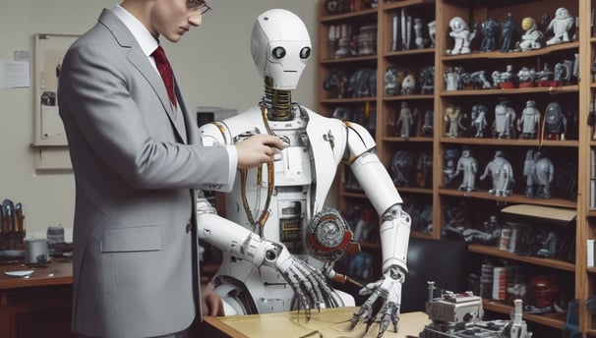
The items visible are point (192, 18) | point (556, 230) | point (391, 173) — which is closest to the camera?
point (192, 18)

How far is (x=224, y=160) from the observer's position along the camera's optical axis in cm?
165

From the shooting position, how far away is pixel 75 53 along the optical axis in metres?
1.59

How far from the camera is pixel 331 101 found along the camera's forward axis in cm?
542

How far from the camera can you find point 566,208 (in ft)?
13.1

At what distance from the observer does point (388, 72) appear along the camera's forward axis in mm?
4992

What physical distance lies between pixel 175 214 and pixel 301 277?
0.81m

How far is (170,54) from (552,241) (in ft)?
8.54

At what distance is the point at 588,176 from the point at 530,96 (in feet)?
2.64

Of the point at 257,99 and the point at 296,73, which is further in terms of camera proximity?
the point at 257,99

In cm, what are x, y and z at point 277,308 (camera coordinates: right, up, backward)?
(-7, -47, -260)

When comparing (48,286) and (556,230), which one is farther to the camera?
(556,230)

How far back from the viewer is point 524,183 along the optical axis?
14.8ft

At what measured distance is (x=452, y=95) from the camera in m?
4.60

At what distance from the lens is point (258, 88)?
17.5 feet

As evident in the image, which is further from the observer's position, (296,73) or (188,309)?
(296,73)

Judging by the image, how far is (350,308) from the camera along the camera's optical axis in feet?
8.23

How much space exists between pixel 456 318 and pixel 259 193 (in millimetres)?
941

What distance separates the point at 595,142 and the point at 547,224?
0.69 metres

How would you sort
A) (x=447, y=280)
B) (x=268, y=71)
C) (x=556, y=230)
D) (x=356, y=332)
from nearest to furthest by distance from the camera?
(x=356, y=332), (x=268, y=71), (x=447, y=280), (x=556, y=230)

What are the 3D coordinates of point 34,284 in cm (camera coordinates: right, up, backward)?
(-104, -46, -303)

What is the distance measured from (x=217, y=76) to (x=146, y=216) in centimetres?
359

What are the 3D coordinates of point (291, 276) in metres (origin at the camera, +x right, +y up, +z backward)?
(-0.02, -0.34, -2.43)
